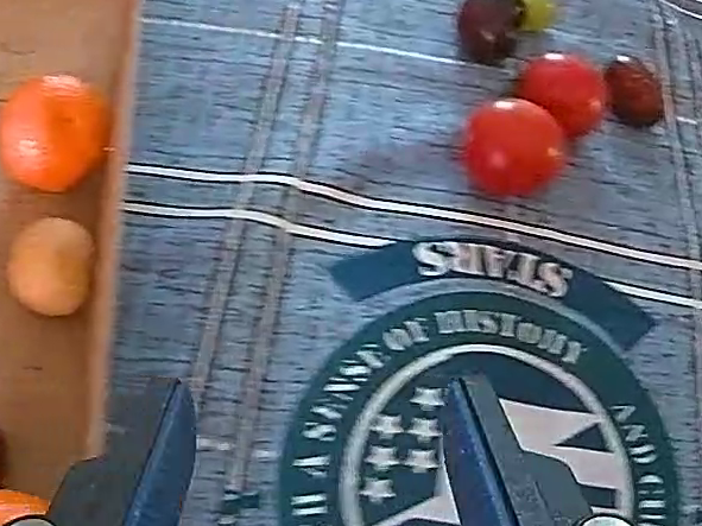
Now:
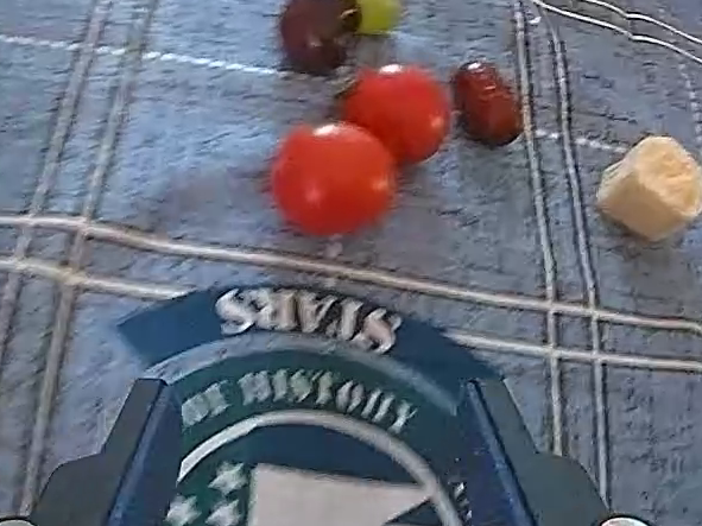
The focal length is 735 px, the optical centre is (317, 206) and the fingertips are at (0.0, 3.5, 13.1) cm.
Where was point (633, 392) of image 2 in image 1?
out of view
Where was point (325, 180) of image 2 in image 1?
[508, 150]
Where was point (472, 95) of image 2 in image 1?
[621, 84]
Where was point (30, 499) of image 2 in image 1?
[252, 414]
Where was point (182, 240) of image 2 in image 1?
[383, 198]
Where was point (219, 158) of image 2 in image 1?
[411, 131]
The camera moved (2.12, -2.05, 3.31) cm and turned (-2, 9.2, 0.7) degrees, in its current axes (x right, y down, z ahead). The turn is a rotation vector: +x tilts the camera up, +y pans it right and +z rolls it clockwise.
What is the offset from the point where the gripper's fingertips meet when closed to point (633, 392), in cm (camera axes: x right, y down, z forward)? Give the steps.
Match in image 1: out of view, so can't triangulate
Depth: about 21.0 cm
Right of the camera: about 9.9 cm
Down from the camera: about 5.9 cm
From the fingertips = (right, down, depth) - fingertips = (9.9, 5.9, 21.0) - (0.0, 3.5, 13.1) = (9.9, 2.4, 7.9) cm
Between the fingers? no
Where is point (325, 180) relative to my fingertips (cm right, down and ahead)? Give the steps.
Match in image 1: (508, 150)
Lens distortion: too large to triangulate
Depth: about 19.9 cm
Right of the camera = (x - centre x) * depth / focal length = (325 - 317) * 19.9 / 735 = 0.2 cm
Down from the camera = (y - centre y) * depth / focal length = (180 - 206) * 19.9 / 735 = -0.7 cm
From the fingertips = (right, down, depth) - fingertips = (0.2, -0.7, 19.9) - (0.0, 3.5, 13.1) = (0.2, -4.2, 6.8) cm
Between the fingers? no
